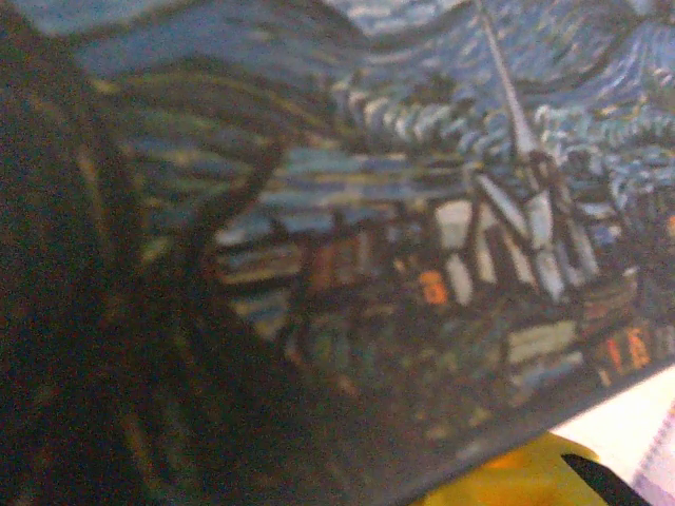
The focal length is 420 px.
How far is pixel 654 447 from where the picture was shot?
1.548ft

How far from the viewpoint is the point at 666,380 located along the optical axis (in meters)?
0.42

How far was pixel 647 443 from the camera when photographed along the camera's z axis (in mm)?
454

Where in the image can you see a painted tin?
(422,211)

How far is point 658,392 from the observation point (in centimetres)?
41.6

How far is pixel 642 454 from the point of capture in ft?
1.50
